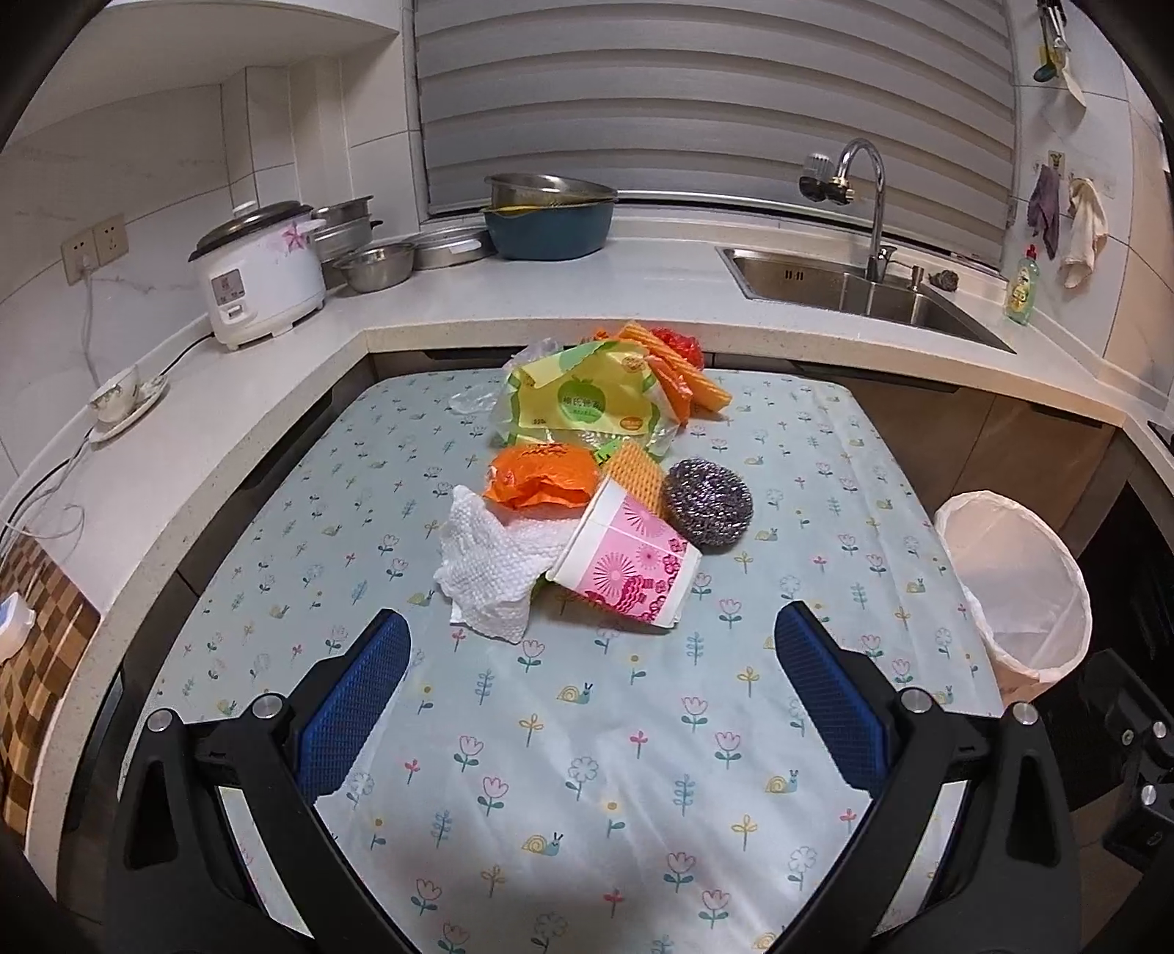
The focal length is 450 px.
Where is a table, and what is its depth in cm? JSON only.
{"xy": [587, 734], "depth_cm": 23.0}
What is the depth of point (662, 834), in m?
0.180
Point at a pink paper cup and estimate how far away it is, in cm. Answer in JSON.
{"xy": [624, 565], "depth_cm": 26.9}
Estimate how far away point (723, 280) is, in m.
0.674
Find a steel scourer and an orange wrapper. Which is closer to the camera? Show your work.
Steel scourer: at (708, 501), depth ≈ 31.2 cm
Orange wrapper: at (541, 478), depth ≈ 27.9 cm
Compare the depths: 27.9 < 31.2
Answer: orange wrapper
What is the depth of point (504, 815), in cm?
19.1
